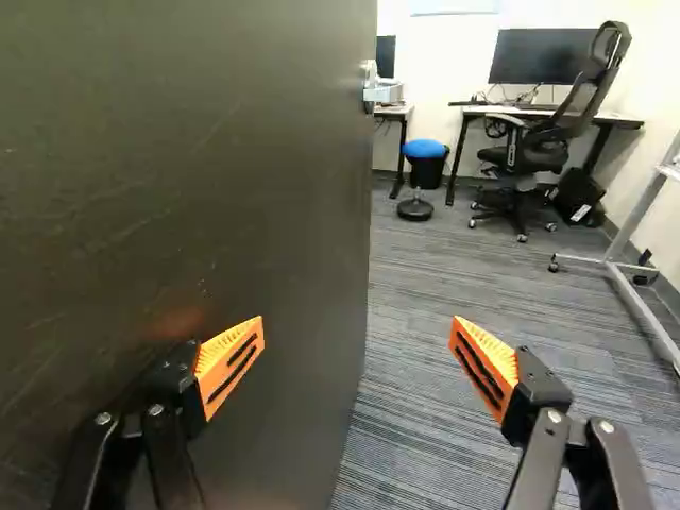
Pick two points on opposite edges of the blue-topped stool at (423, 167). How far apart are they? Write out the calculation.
True size ≈ 59.7 cm
Edge pixels: (419, 220), (426, 139)
Size in the image = √((426 - 419)² + (220 - 139)²) = 81 px
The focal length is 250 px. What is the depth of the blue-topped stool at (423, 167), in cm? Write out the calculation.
Depth = focal length × true size / size in the image = 250 × 59.7 / 81 = 184.3 cm
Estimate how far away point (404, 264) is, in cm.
167.1
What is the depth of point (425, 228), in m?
2.027
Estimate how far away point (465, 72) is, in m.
2.244
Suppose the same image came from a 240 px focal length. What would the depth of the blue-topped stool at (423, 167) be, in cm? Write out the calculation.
Depth = focal length × true size / size in the image = 240 × 59.7 / 81 = 176.9 cm
